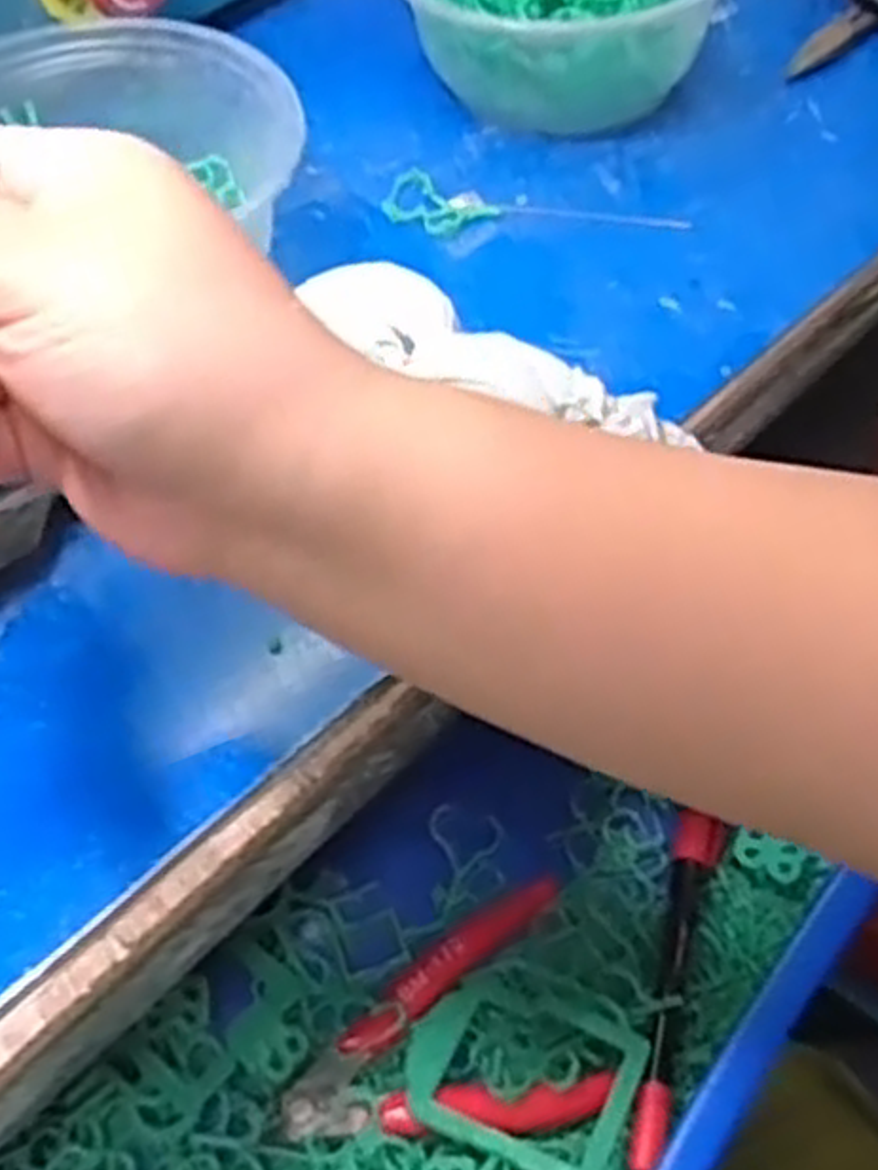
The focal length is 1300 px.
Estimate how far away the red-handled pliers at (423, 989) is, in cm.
41.3
